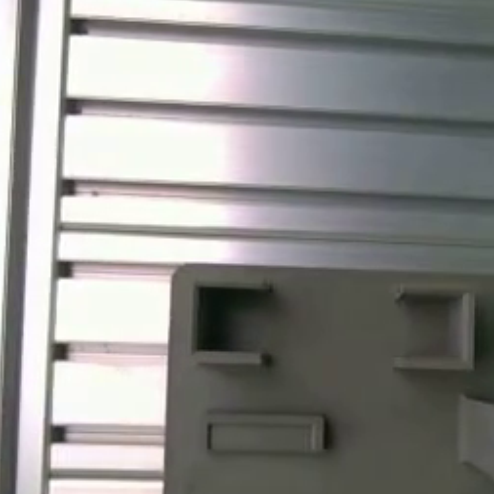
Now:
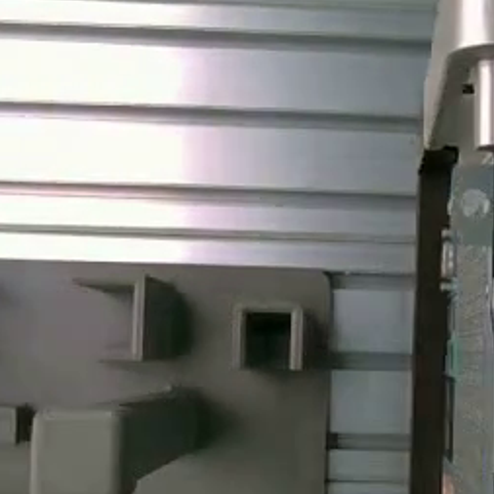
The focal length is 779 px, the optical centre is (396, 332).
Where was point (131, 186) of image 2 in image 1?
[417, 196]
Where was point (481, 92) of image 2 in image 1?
out of view
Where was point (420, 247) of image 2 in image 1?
out of view
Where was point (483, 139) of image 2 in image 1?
out of view
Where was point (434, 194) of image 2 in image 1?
out of view
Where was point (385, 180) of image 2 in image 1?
out of view
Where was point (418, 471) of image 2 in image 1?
out of view
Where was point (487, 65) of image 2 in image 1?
out of view
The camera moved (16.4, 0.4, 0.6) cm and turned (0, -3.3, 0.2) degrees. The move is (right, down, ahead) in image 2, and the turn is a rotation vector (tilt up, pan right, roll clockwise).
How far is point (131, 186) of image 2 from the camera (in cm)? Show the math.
Same point in image 1: (417, 196)
Lens distortion: small
Without the rotation = (417, 196) rotated by (0, 3.3, -0.2) degrees = (462, 195)
Parallax in x = 462 - 131 = 331 px
Pixels from centre = 462 - 396 = 66 px
Depth = (focal length * move right - pixels from centre * move ahead) / parallax = (779 * 16.4 - 66 * 0.6) / 331 = (12775.6 - 39.6) / 331 = 12736 / 331 = 38.5 cm
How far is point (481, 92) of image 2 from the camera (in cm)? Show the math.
Same point in image 1: out of view, so can't triangulate
Estimated depth ≈ 22.9 cm
